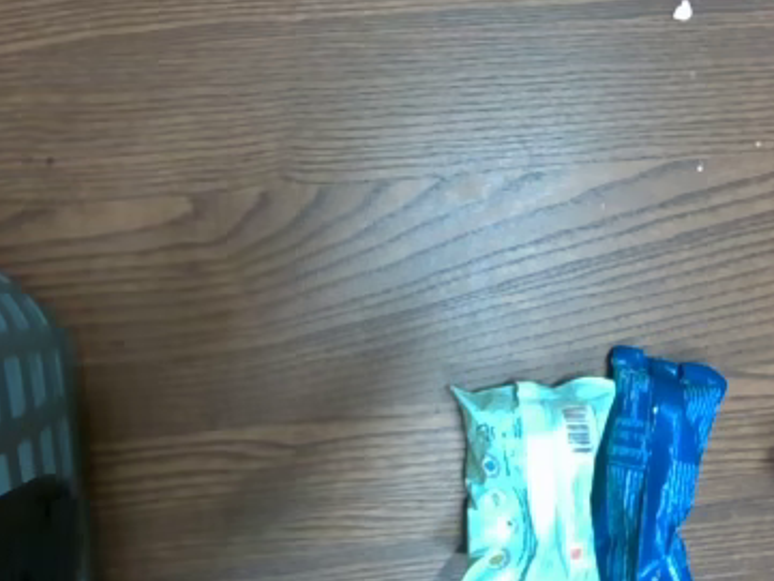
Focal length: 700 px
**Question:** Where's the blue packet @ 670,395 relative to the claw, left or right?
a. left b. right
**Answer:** b. right

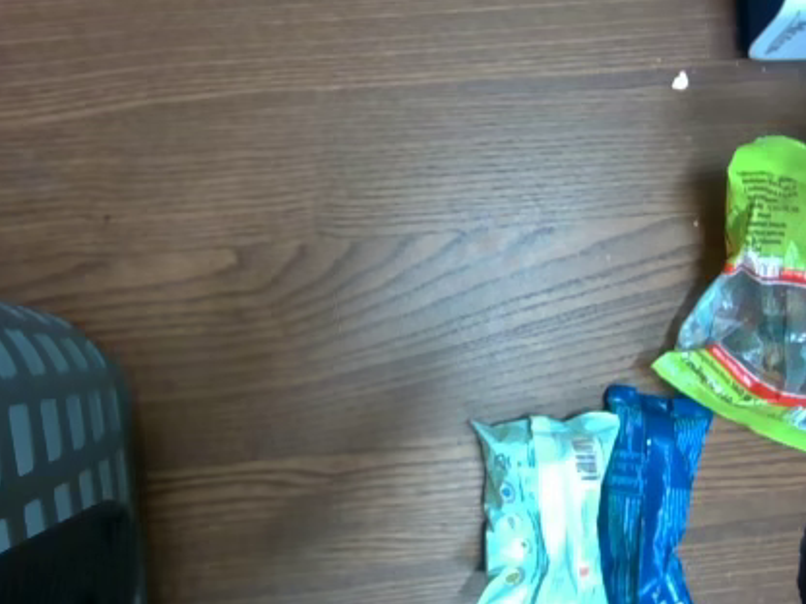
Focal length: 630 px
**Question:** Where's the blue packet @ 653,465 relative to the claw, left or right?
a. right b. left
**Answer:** a. right

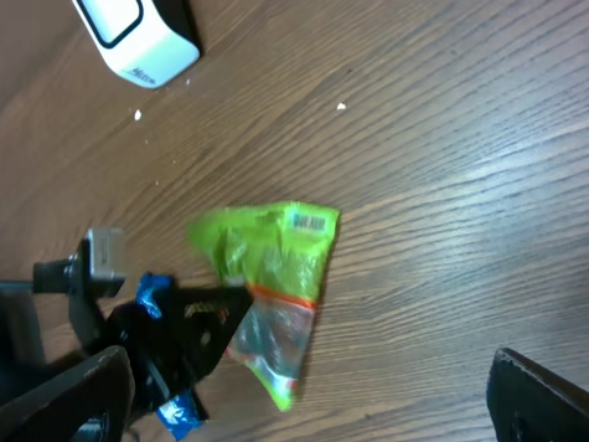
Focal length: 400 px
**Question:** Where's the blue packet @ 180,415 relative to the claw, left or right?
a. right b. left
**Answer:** b. left

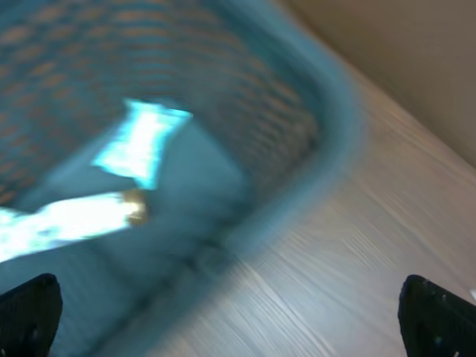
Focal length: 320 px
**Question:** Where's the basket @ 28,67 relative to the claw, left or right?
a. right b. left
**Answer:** b. left

